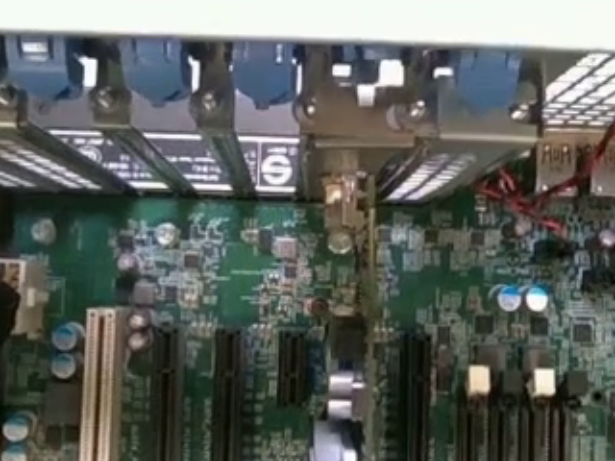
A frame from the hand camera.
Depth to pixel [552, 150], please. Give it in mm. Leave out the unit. 244
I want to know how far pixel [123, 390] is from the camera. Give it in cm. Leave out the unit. 24.9
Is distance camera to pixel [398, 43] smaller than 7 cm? no
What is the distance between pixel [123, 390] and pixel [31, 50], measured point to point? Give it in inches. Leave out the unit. 5.7
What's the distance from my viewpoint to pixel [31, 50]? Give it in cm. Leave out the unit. 13.4
